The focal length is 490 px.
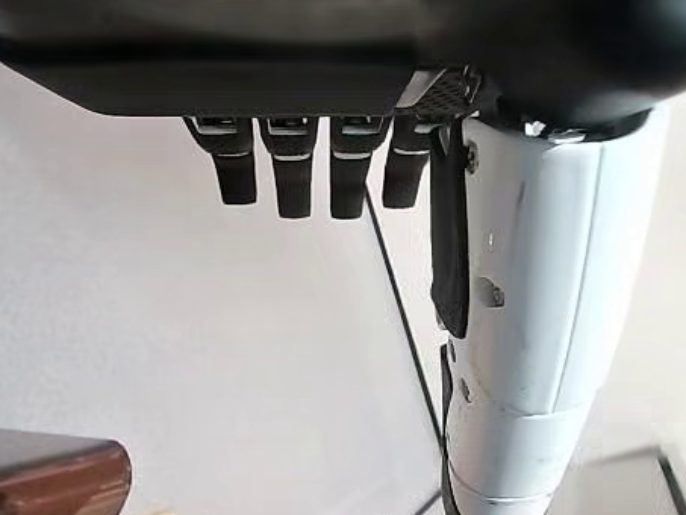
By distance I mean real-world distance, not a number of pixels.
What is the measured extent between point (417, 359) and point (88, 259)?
78.7 cm

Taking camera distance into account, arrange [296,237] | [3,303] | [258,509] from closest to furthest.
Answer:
[3,303]
[258,509]
[296,237]

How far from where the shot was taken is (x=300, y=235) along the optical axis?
908mm

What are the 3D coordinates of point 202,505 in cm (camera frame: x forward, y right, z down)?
(57.5, -16.5, 28.9)

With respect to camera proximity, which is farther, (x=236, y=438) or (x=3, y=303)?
(x=236, y=438)

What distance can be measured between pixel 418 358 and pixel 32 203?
0.857 meters

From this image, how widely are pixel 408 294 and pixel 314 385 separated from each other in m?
0.425

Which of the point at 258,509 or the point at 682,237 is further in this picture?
the point at 682,237

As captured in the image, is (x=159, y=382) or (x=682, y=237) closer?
(x=159, y=382)

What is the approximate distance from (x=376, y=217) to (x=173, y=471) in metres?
0.747

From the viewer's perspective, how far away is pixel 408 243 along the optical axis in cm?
123.9

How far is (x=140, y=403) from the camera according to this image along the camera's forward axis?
54.6cm

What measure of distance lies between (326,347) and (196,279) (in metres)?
0.294

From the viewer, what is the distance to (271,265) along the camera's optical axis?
80.8 centimetres

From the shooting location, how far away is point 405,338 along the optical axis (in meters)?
1.120

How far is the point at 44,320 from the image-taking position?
48.5 cm

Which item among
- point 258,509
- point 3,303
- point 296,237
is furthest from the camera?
point 296,237

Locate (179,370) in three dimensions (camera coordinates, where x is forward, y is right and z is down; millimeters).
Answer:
(602, -203, 139)

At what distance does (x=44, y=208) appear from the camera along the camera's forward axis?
0.517 meters

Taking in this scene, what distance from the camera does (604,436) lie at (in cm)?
103.8

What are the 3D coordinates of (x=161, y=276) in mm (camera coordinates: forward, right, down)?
(620, -233, 24)

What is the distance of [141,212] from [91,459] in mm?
405

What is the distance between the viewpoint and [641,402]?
1002 millimetres
